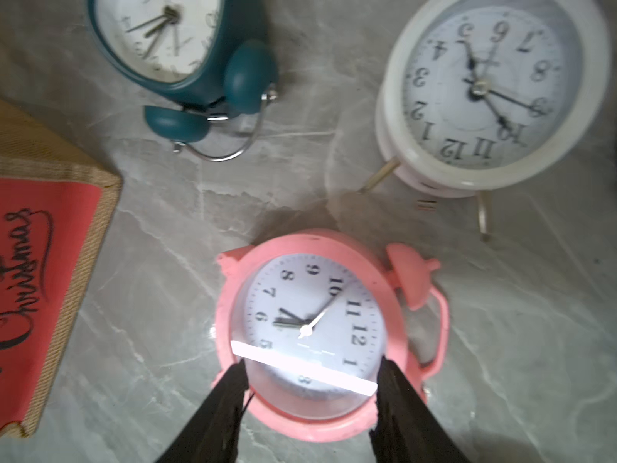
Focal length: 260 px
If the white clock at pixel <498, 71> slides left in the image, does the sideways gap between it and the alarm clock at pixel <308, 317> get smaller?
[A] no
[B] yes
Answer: B
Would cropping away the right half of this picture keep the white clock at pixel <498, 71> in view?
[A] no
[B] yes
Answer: A
